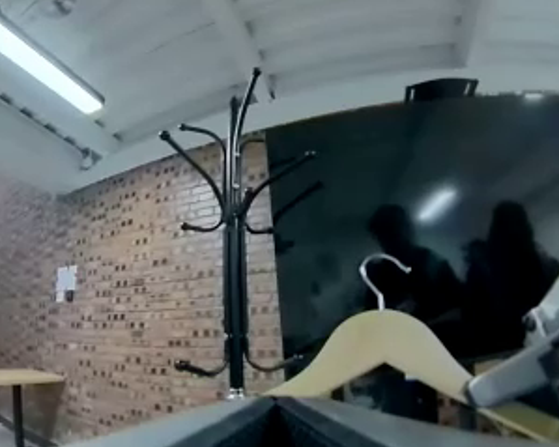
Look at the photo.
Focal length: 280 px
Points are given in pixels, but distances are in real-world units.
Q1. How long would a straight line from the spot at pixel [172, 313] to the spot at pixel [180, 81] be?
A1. 5.3 feet

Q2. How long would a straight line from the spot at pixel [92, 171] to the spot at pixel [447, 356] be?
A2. 9.2 feet

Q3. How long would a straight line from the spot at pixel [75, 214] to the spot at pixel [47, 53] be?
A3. 4.8 feet

